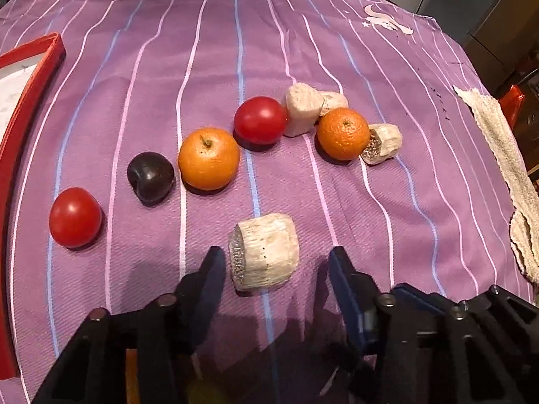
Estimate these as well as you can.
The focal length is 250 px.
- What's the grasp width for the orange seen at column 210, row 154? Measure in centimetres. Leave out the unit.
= 3.3
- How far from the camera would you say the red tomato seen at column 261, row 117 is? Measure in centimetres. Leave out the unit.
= 14.2
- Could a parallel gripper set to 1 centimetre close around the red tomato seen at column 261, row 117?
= No
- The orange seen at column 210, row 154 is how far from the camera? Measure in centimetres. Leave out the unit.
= 12.0
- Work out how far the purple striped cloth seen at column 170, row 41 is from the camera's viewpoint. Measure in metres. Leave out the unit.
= 0.183
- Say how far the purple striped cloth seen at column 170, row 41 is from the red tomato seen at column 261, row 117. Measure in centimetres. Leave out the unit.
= 13.5
